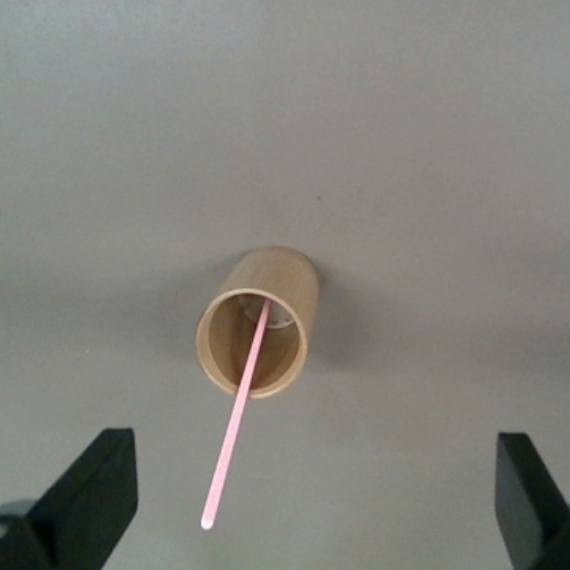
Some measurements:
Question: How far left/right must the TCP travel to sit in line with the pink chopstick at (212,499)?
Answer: Left: 7.9 centimeters

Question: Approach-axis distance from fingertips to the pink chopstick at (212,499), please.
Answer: Roughly 19.5 centimeters

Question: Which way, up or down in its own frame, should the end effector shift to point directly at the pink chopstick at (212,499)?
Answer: Down

